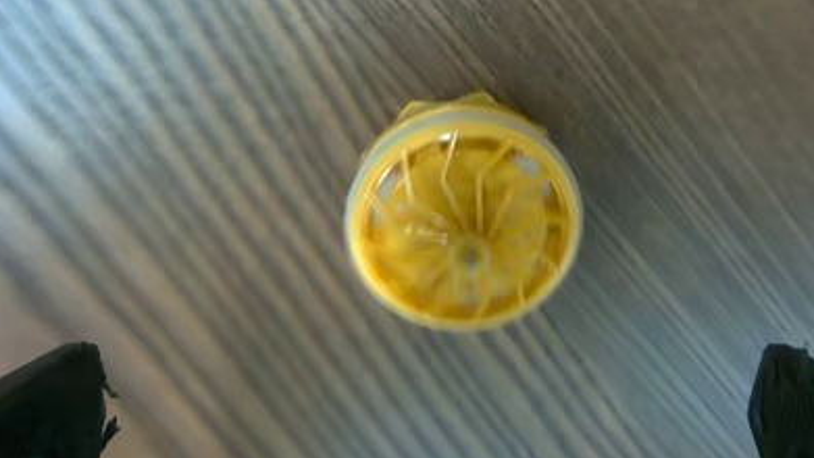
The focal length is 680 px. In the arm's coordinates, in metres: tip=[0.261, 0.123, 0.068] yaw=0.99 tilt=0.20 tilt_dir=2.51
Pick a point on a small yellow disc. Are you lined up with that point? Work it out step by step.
Small yellow disc: at (465, 211)
Where the gripper would land: (426, 234)
Offset right in the picture ≈ 0.008 m
Offset up in the picture ≈ 0.005 m
Picture right, in the arm's axes = (cos(yaw), sin(yaw)) = (cos(0.99), sin(0.99)) = (0.549, 0.836)
Picture up, in the arm's axes = (-sin(yaw), cos(yaw)) = (-0.836, 0.549)
Move = offset right · picture right + offset up · picture up = 0.008 · (0.549, 0.836) + 0.005 · (-0.836, 0.549) = (0.000, 0.009) m
Goal = tip + move = (0.261, 0.123) + (0.000, 0.009) = (0.261, 0.132) m
Distance to move = √(0.000² + 0.009²) = 0.009 m
Lined up (within 0.02 m)? 0.009 < 0.02, so yes
